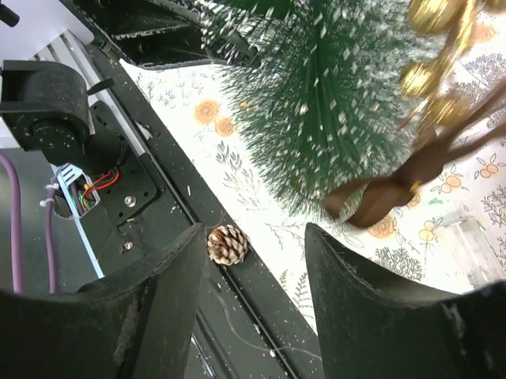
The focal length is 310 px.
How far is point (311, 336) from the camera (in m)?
0.290
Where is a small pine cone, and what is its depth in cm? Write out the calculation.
Position in the image: (227, 241)
Edges: (227, 225), (227, 264)
Apparent size = 264 - 225 = 39 px
Actual size: about 4.2 cm
Depth = focal length * actual size / apparent size = 310 * 4.2 / 39 = 33.4 cm
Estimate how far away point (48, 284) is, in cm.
38.4
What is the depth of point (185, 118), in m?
0.416
